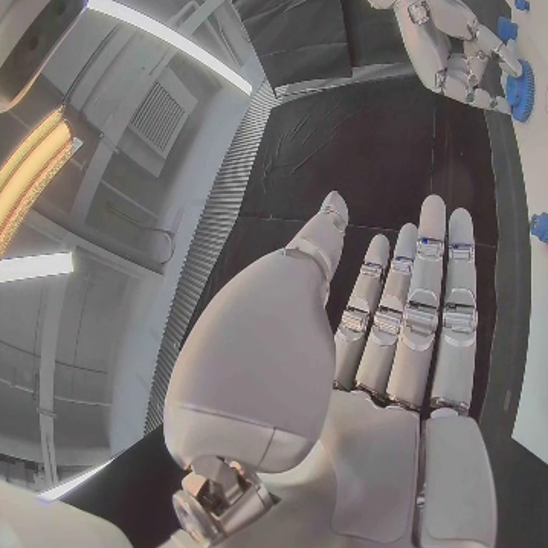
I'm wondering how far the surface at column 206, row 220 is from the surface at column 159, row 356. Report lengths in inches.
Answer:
Around 38.0in
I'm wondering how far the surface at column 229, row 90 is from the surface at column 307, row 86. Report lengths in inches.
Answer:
Around 43.4in
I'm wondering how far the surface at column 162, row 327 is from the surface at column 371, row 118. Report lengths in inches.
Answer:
Around 73.3in
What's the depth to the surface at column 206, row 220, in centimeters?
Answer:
Around 156.5cm
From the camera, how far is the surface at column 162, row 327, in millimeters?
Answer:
Around 1603mm
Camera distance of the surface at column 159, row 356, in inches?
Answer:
Around 61.0in
